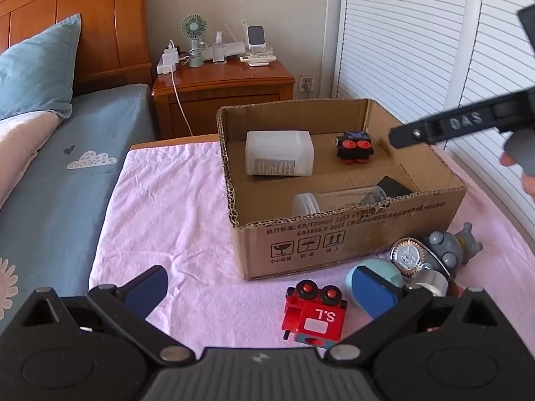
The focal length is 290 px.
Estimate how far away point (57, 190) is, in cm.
49.9
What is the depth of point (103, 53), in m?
0.859
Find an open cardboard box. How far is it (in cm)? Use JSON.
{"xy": [341, 246], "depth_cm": 26.1}
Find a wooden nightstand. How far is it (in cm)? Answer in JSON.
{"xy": [225, 95], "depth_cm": 89.9}
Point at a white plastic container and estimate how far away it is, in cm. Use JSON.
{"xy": [280, 153], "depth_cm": 34.4}
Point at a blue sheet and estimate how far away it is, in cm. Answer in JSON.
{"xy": [50, 192], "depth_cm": 49.3}
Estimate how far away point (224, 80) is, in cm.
87.6
